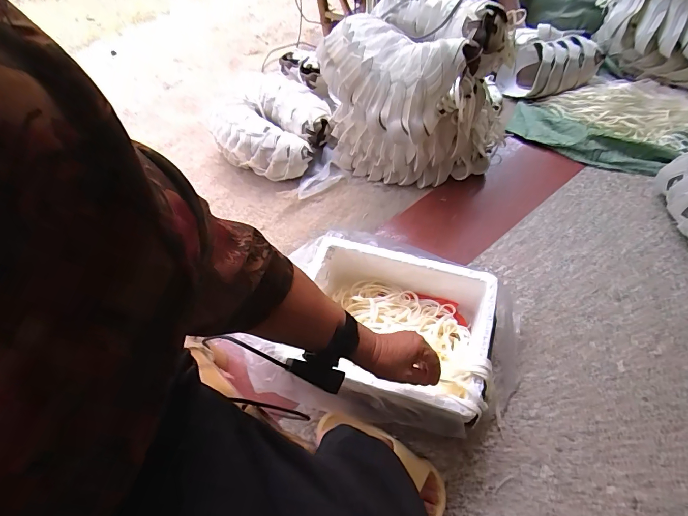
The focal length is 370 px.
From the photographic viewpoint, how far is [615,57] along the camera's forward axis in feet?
3.329

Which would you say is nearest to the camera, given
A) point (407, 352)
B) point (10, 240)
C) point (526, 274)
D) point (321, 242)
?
point (10, 240)

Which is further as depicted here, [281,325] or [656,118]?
[656,118]

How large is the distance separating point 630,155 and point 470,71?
1.657 ft

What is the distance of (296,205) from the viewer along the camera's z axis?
1078 millimetres

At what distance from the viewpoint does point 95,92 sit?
0.607 ft

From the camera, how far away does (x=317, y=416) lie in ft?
2.326

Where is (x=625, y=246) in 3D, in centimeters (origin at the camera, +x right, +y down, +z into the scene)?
(64.5, -2.6, 80.9)

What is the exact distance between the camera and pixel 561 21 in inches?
47.84

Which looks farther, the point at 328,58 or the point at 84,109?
the point at 328,58

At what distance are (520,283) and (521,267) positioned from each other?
43 millimetres

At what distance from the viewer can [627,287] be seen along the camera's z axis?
762mm

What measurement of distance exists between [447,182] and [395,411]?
61.2 centimetres

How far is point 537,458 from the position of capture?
63.1 cm

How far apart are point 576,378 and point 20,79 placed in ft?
2.768

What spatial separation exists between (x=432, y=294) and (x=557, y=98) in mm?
745

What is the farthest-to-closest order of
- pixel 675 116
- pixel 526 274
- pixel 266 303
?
pixel 675 116 → pixel 526 274 → pixel 266 303

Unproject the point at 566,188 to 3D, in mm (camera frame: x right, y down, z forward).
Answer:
(568, -177, 912)

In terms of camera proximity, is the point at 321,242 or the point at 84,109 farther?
the point at 321,242

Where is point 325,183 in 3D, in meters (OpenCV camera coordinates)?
(-0.050, -0.217, 1.100)

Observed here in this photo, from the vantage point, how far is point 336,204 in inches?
41.28

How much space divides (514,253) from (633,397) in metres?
0.361

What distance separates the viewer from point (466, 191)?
0.949 metres
